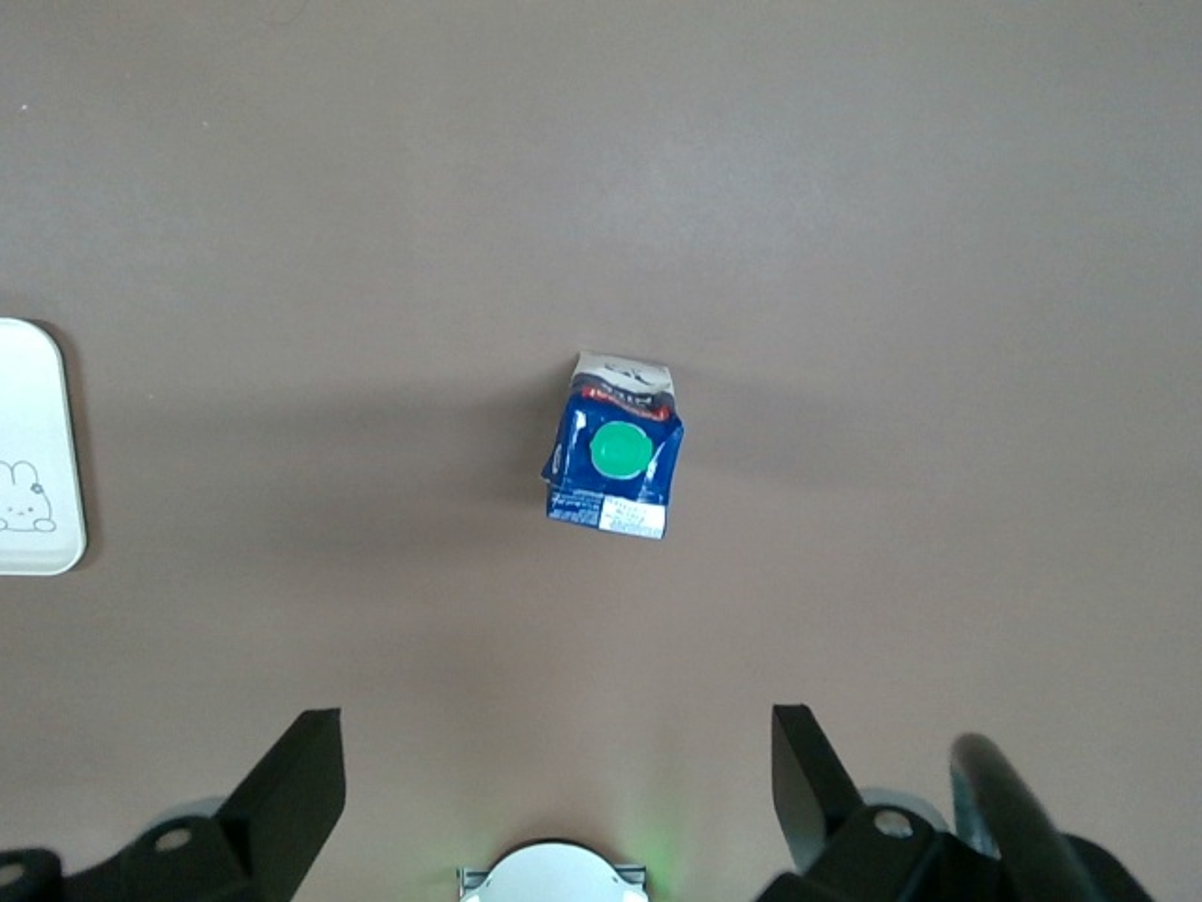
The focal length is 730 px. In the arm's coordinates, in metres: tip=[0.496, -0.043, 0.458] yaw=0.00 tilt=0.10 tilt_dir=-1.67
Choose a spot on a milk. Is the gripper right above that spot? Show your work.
Milk: at (613, 470)
Where the gripper would land: (586, 460)
Offset right in the picture ≈ 0.015 m
Offset up in the picture ≈ -0.005 m
Picture right, in the arm's axes = (cos(yaw), sin(yaw)) = (cos(0.00), sin(0.00)) = (1.000, 0.000)
Picture up, in the arm's axes = (-sin(yaw), cos(yaw)) = (0.000, 1.000)
Move = offset right · picture right + offset up · picture up = 0.015 · (1.000, 0.000) + (-0.005) · (0.000, 1.000) = (0.015, -0.005) m
New position = tip + move = (0.496, -0.043) + (0.015, -0.005) = (0.511, -0.048) m
Length of the move = √(0.015² + (-0.005)²) = 0.016 m
Lined up (within 0.02 m)? 0.016 < 0.02, so yes
